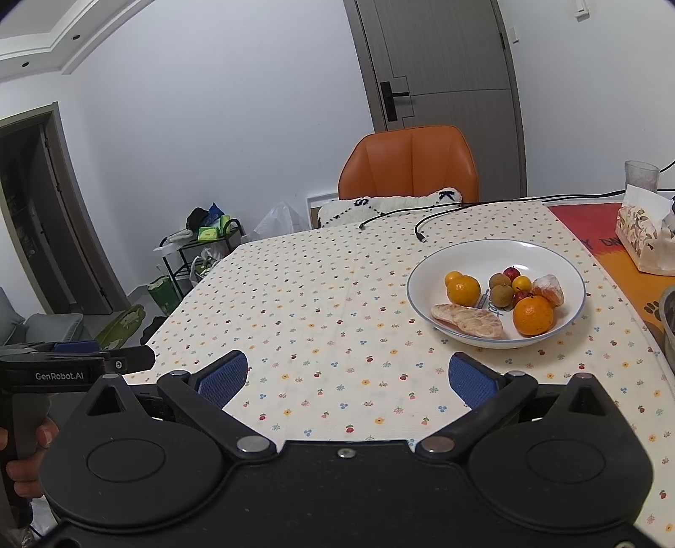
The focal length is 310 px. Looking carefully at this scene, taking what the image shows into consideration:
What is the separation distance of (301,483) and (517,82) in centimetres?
200.6

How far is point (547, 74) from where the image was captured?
1.003 metres

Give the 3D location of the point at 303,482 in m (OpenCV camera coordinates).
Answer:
(-0.008, 0.036, 0.047)

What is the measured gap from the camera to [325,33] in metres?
1.397

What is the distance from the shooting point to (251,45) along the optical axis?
1457 millimetres

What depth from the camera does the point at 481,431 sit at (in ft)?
0.196

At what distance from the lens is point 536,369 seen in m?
0.249

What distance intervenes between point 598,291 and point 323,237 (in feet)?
1.709

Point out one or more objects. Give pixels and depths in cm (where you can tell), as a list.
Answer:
- peeled mandarin [549,289]: 25.8 cm
- white bowl [557,261]: 32.7 cm
- tissue box [646,236]

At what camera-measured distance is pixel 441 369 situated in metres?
0.286

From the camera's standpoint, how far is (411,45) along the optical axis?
137.4 cm

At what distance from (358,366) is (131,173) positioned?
254.1 cm

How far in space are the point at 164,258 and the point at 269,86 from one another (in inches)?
54.18

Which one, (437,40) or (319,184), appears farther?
(319,184)

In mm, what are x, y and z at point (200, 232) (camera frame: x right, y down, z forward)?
(-953, -296, 1889)

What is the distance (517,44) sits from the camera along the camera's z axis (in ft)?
3.823

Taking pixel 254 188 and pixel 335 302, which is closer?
pixel 335 302

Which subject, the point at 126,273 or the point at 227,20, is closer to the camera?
the point at 227,20
